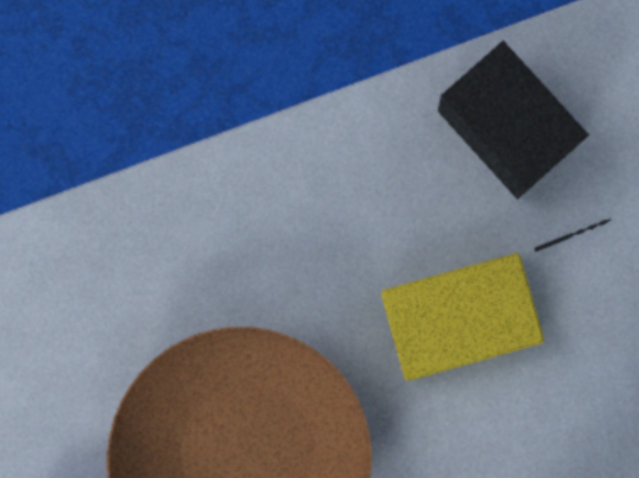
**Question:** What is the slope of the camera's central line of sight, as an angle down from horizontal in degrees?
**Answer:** approximately 84 degrees

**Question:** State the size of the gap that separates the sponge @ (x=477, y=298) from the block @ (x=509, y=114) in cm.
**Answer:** approximately 3.9 cm

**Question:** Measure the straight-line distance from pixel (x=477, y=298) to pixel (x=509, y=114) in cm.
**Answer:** approximately 12.4 cm

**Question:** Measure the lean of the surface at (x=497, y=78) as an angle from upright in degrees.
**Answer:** approximately 90 degrees

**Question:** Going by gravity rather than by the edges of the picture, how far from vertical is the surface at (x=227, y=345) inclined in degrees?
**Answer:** approximately 46 degrees

